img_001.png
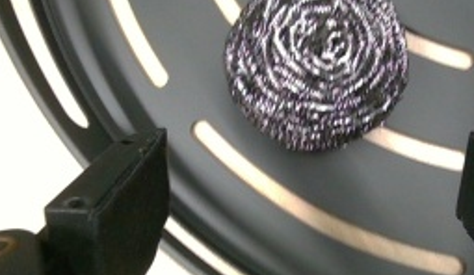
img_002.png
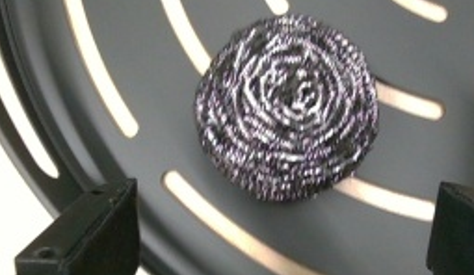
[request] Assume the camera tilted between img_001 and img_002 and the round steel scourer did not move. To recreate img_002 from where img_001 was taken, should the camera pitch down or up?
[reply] Up
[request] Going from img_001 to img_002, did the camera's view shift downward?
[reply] No
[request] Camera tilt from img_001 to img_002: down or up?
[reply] Up
